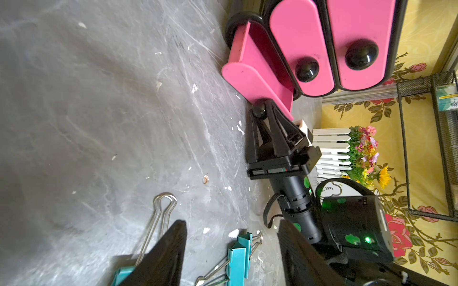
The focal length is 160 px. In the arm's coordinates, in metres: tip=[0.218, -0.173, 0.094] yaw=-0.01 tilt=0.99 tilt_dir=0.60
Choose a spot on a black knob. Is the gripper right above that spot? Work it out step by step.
Black knob: at (361, 54)
Going straight down, the gripper lands at: (229, 228)
Error right in the picture ≈ 0.152 m
Error up in the picture ≈ 0.141 m
Picture right, in the arm's axes = (cos(yaw), sin(yaw)) = (cos(-0.01), sin(-0.01)) = (1.000, -0.010)
Picture up, in the arm's axes = (-sin(yaw), cos(yaw)) = (0.010, 1.000)
Move = error right × picture right + error up × picture up = 0.152 × (1.000, -0.010) + 0.141 × (0.010, 1.000) = (0.153, 0.139) m
Target = tip + move = (0.218, -0.173) + (0.153, 0.139) = (0.371, -0.034) m
Distance to move = √(0.153² + 0.139²) = 0.207 m
Lined up (within 0.02 m)? 0.207 ≥ 0.02, so no
